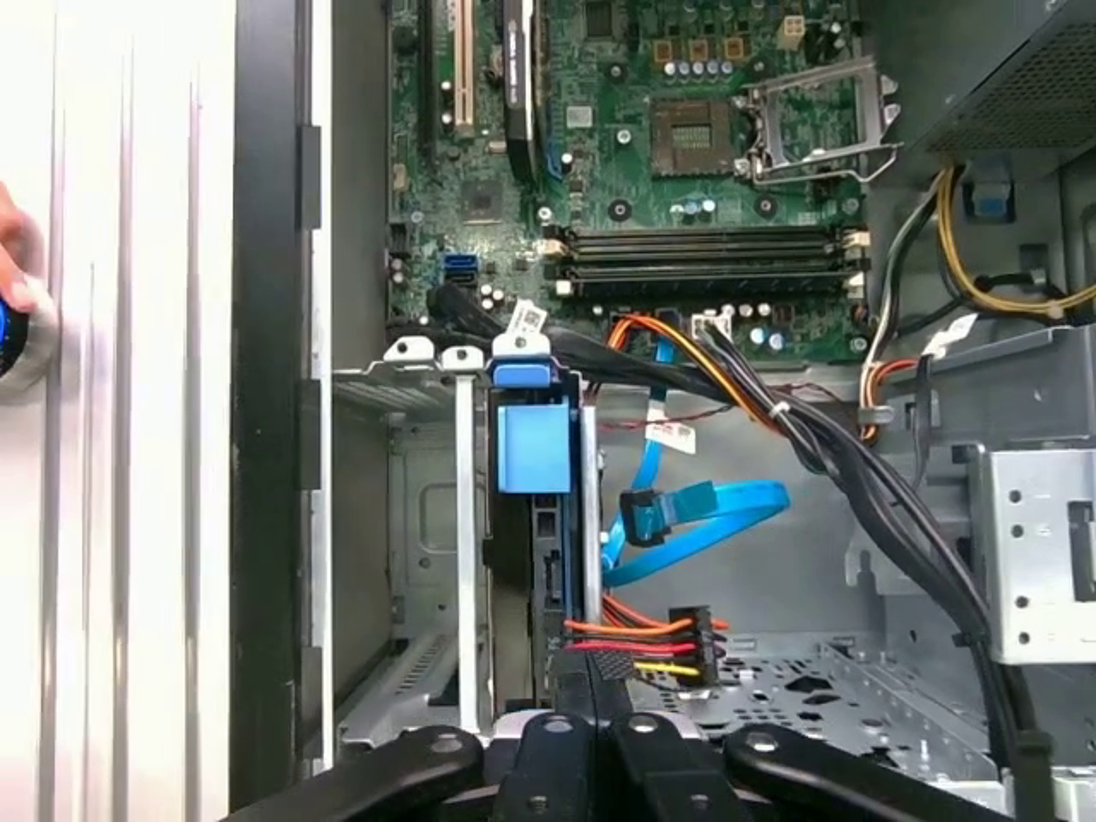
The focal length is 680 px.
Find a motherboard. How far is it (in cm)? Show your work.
Pixel: (579, 154)
Edge pixels: (393, 183), (860, 183)
Size in pixels = 860 - 393 = 467 px
Physical size ≈ 23.9 cm
Depth = focal length * physical size / size in pixels = 680 * 23.9 / 467 = 34.8 cm
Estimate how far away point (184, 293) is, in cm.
37.6
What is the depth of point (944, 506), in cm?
34.3
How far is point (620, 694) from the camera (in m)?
0.14
